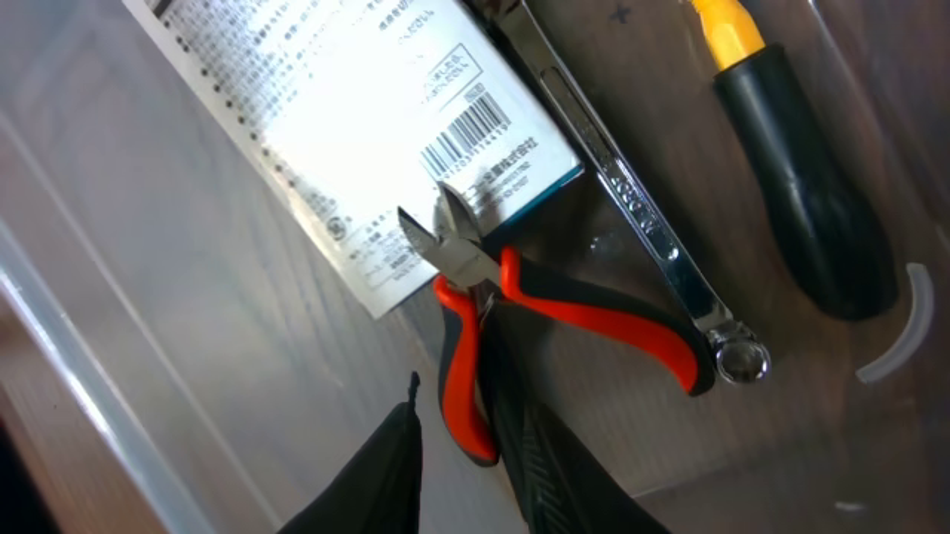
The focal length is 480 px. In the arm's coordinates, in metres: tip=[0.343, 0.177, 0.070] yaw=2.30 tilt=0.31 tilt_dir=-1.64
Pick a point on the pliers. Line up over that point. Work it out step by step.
Pliers: at (480, 281)
Where the gripper would land: (521, 315)
Gap right in the picture ≈ -0.007 m
Gap up in the picture ≈ 0.022 m
Picture right, in the arm's axes = (cos(yaw), sin(yaw)) = (cos(2.30), sin(2.30)) = (-0.666, 0.746)
Picture up, in the arm's axes = (-sin(yaw), cos(yaw)) = (-0.746, -0.666)
Move = gap right * picture right + gap up * picture up = -0.007 * (-0.666, 0.746) + 0.022 * (-0.746, -0.666) = (-0.012, -0.020) m
New position = tip + move = (0.343, 0.177) + (-0.012, -0.020) = (0.331, 0.157) m
Length of the move = sqrt((-0.012)^2 + (-0.020)^2) = 0.023 m
Lined up already (within 0.02 m)? 0.023 >= 0.02, so no
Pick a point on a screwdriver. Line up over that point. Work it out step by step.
Screwdriver: at (823, 220)
Where the gripper would land: (521, 315)
Gap right in the picture ≈ 0.082 m
Gap up in the picture ≈ 0.041 m
Picture right, in the arm's axes = (cos(yaw), sin(yaw)) = (cos(2.30), sin(2.30)) = (-0.666, 0.746)
Picture up, in the arm's axes = (-sin(yaw), cos(yaw)) = (-0.746, -0.666)
Move = gap right * picture right + gap up * picture up = 0.082 * (-0.666, 0.746) + 0.041 * (-0.746, -0.666) = (-0.085, 0.034) m
New position = tip + move = (0.343, 0.177) + (-0.085, 0.034) = (0.258, 0.211) m
Length of the move = sqrt((-0.085)^2 + 0.034^2) = 0.092 m
Lined up already (within 0.02 m)? 0.092 >= 0.02, so no
